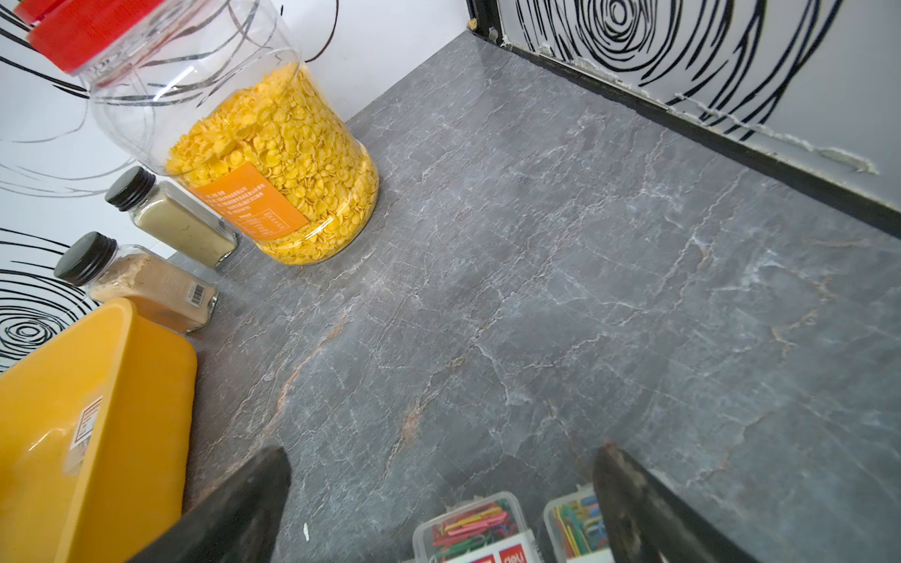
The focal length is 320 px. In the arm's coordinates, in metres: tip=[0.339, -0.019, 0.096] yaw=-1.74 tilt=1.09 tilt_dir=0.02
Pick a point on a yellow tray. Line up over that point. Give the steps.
Yellow tray: at (89, 493)
Spot straight below the gripper: (501, 482)
Error right in the picture ≈ -0.212 m
Error up in the picture ≈ -0.006 m
Picture right, in the arm's axes = (cos(yaw), sin(yaw)) = (cos(-1.74), sin(-1.74)) = (-0.168, -0.986)
Picture up, in the arm's axes = (-sin(yaw), cos(yaw)) = (0.986, -0.168)
Move = error right × picture right + error up × picture up = -0.212 × (-0.168, -0.986) + (-0.006) × (0.986, -0.168) = (0.030, 0.210) m
New position = tip + move = (0.339, -0.019) + (0.030, 0.210) = (0.369, 0.191) m
Distance to move = √(0.030² + 0.210²) = 0.212 m
Already lined up (within 0.02 m)? 0.212 ≥ 0.02, so no
